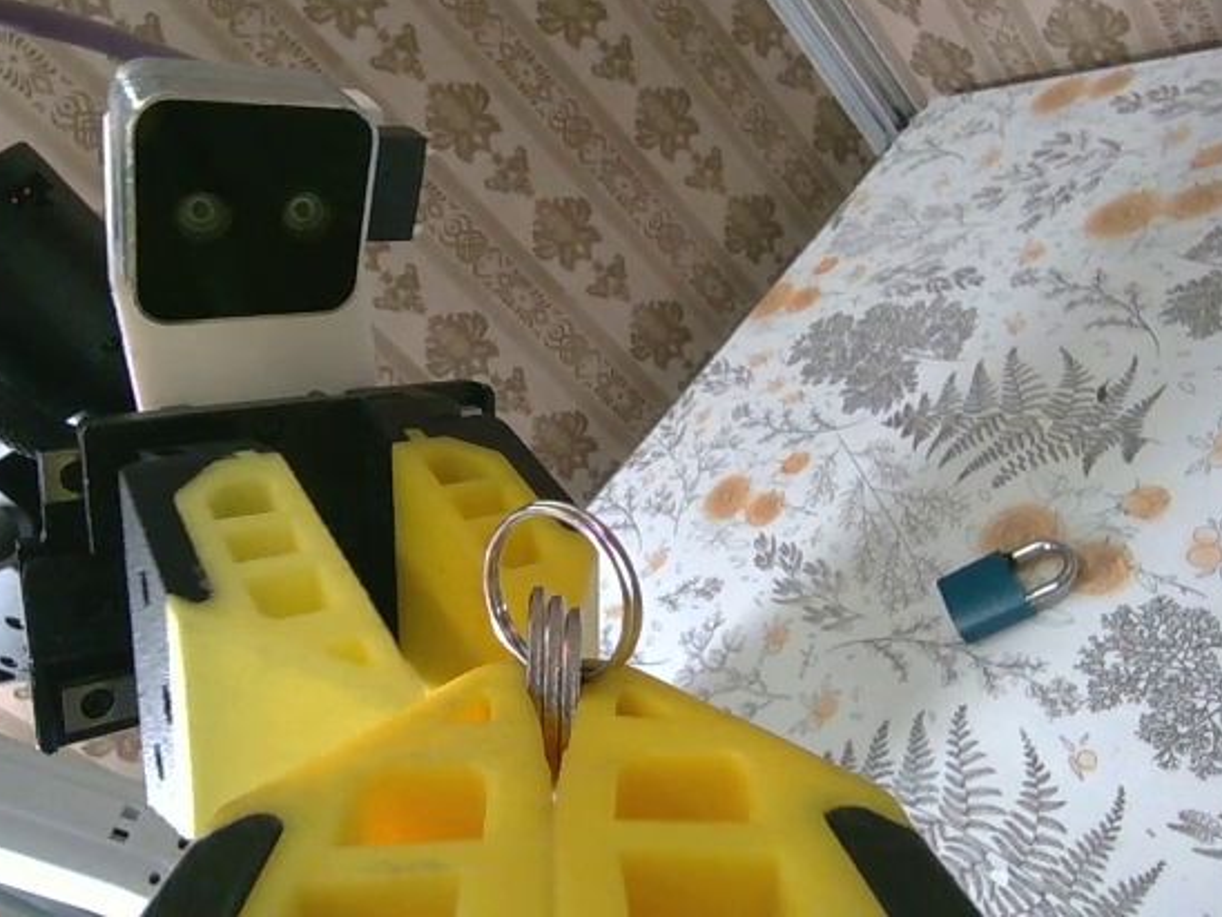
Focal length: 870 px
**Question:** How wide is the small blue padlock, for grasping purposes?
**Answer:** 3.2 cm.

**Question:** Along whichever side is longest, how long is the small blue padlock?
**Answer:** 6.4 cm.

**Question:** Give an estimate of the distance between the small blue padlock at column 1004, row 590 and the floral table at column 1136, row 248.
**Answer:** 24.4 cm.

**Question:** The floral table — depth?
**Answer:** 50.8 cm.

